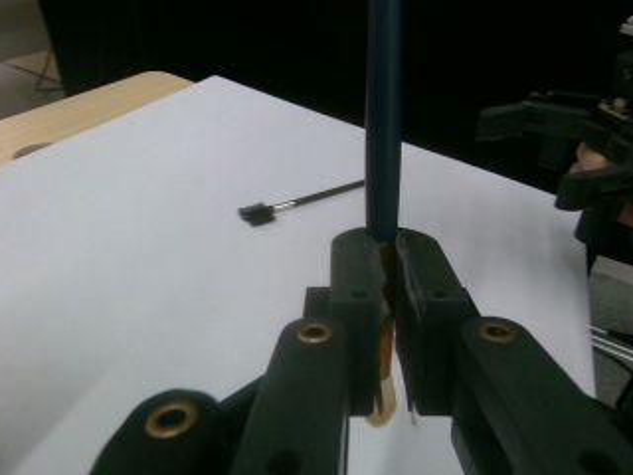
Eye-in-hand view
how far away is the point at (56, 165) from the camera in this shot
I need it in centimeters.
38.7 centimeters
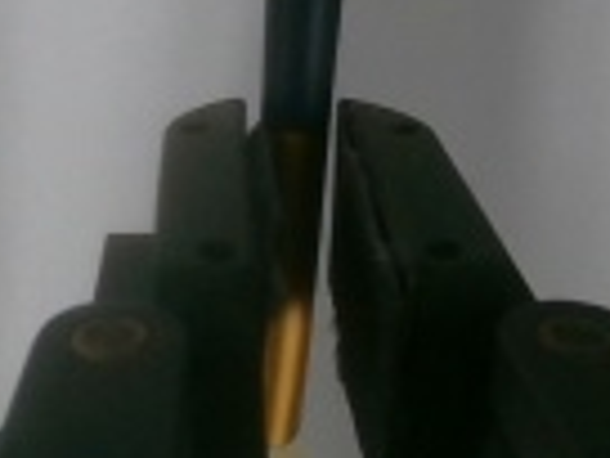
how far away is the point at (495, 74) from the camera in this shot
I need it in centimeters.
18.3 centimeters
